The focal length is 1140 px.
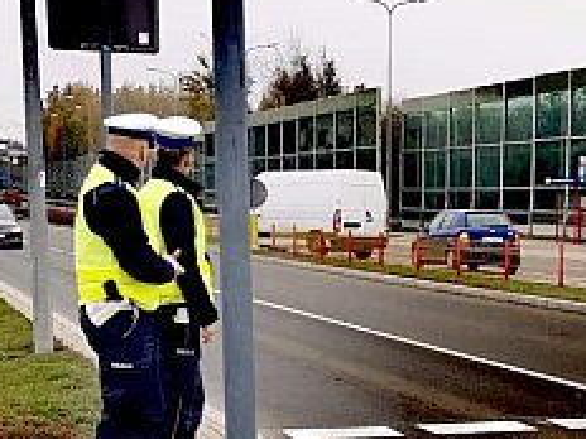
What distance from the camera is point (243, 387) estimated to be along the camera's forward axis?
11.2 ft

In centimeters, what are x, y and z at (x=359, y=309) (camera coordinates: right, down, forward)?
(107, 142, 1801)

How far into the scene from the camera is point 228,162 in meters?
3.41

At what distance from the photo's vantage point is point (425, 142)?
59.6 metres

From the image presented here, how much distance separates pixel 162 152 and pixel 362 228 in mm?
32544

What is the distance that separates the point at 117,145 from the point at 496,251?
21.0 m

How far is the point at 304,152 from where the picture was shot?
69.6 metres

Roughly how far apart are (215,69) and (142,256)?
221cm

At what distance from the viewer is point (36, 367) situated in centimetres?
1091

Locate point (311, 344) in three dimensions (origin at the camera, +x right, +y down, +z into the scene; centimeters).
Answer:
(23, 150, 1369)

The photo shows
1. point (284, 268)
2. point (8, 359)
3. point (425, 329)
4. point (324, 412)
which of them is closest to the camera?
point (324, 412)

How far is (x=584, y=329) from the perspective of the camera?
15188mm

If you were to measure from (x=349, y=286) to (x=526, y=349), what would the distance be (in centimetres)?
998

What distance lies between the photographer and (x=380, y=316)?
667 inches

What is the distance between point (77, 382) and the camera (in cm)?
1007

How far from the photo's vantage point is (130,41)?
6.75 metres

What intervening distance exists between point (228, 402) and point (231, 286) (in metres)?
0.37

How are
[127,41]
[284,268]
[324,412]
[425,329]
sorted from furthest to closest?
[284,268], [425,329], [324,412], [127,41]

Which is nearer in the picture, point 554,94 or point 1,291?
point 1,291

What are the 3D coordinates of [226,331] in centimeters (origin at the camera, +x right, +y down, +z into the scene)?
(-20, 33, 341)

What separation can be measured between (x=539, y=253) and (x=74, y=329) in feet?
80.1

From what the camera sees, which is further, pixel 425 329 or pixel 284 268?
pixel 284 268

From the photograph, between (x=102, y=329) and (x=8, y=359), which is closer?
(x=102, y=329)
